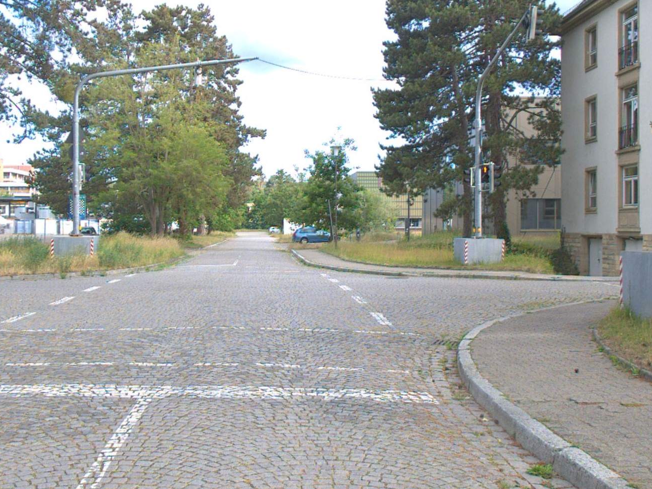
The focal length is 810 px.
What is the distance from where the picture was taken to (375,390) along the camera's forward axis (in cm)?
792

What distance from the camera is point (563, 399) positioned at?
700 cm

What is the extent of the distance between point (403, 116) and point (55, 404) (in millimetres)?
38046

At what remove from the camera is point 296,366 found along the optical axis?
9.02m

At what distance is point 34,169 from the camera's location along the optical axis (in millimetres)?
62481

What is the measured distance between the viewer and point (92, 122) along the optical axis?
55.9m

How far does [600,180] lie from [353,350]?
33751 millimetres

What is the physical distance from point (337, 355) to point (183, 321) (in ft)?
12.3

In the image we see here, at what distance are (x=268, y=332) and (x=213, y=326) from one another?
925 millimetres

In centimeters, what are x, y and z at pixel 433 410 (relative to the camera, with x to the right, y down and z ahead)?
(94, 139, 722)

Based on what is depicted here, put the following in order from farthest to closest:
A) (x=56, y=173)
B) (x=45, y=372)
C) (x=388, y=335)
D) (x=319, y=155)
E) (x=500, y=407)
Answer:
(x=56, y=173) → (x=319, y=155) → (x=388, y=335) → (x=45, y=372) → (x=500, y=407)

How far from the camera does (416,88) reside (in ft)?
136

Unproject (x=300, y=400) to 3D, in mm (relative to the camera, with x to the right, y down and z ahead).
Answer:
(-234, 1362, 7445)

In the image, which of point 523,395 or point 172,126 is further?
point 172,126

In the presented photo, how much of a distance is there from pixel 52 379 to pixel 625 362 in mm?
5990

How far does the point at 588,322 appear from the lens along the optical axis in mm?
12734

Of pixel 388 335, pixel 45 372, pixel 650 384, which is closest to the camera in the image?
pixel 650 384

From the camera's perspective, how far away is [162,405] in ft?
23.7

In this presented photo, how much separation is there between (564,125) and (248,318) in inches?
1439

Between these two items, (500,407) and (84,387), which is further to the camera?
(84,387)

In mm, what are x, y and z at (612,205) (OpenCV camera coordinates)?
(13779, -1791, 39709)

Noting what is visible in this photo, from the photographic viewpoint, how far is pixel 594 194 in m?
42.3

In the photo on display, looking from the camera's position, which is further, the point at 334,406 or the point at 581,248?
the point at 581,248
